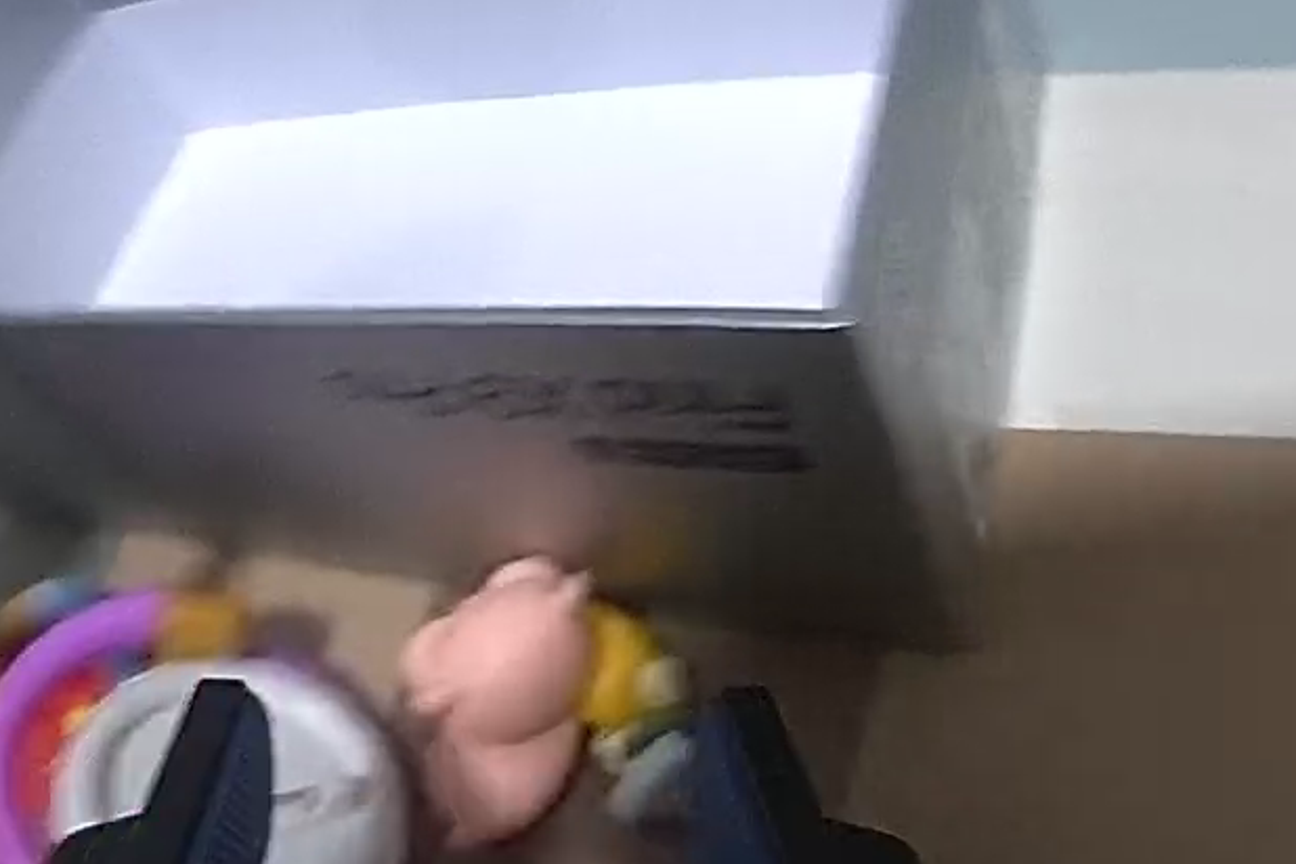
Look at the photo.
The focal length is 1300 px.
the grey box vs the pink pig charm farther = The grey box
